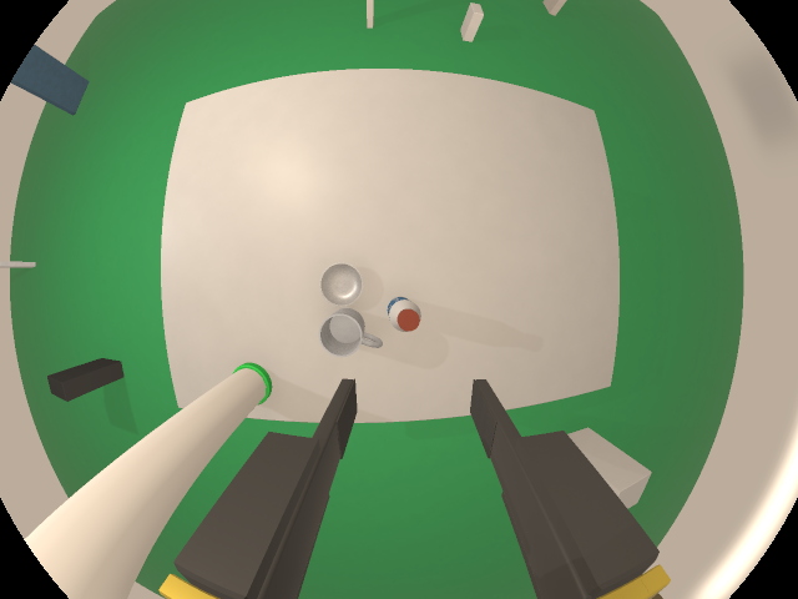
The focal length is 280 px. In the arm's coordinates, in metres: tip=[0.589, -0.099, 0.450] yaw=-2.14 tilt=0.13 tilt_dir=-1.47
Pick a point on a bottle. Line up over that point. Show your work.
Bottle: pixel (405, 316)
Spot straight below the gripper: (386, 308)
Error right in the image ≈ 0.023 m
Error up in the image ≈ 0.004 m
Image right, in the arm's axes = (cos(yaw), sin(yaw)) = (cos(-2.14), sin(-2.14)) = (-0.539, -0.842)
Image up, in the arm's axes = (-sin(yaw), cos(yaw)) = (0.842, -0.539)
Move = error right × image right + error up × image up = 0.023 × (-0.539, -0.842) + 0.004 × (0.842, -0.539) = (-0.009, -0.022) m
Goal = tip + move = (0.589, -0.099) + (-0.009, -0.022) = (0.580, -0.121) m
Distance to move = √((-0.009)² + (-0.022)²) = 0.024 m
Lined up to begin with (within 0.02 m)? 0.024 ≥ 0.02, so no
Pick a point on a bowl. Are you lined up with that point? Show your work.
Bowl: pixel (341, 283)
Spot straight below the gripper: (386, 308)
Error right in the image ≈ -0.084 m
Error up in the image ≈ 0.046 m
Image right, in the arm's axes = (cos(yaw), sin(yaw)) = (cos(-2.14), sin(-2.14)) = (-0.539, -0.842)
Image up, in the arm's axes = (-sin(yaw), cos(yaw)) = (0.842, -0.539)
Move = error right × image right + error up × image up = -0.084 × (-0.539, -0.842) + 0.046 × (0.842, -0.539) = (0.084, 0.046) m
Goal = tip + move = (0.589, -0.099) + (0.084, 0.046) = (0.673, -0.053) m
Distance to move = √(0.084² + 0.046²) = 0.096 m
Lined up (within 0.02 m)? 0.096 ≥ 0.02, so no
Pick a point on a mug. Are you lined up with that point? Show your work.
Mug: pixel (346, 333)
Spot straight below the gripper: (386, 308)
Error right in the image ≈ -0.076 m
Error up in the image ≈ -0.048 m
Image right, in the arm's axes = (cos(yaw), sin(yaw)) = (cos(-2.14), sin(-2.14)) = (-0.539, -0.842)
Image up, in the arm's axes = (-sin(yaw), cos(yaw)) = (0.842, -0.539)
Move = error right × image right + error up × image up = -0.076 × (-0.539, -0.842) + (-0.048) × (0.842, -0.539) = (0.001, 0.090) m
Goal = tip + move = (0.589, -0.099) + (0.001, 0.090) = (0.590, -0.009) m
Distance to move = √(0.001² + 0.090²) = 0.090 m
Lined up (within 0.02 m)? 0.090 ≥ 0.02, so no
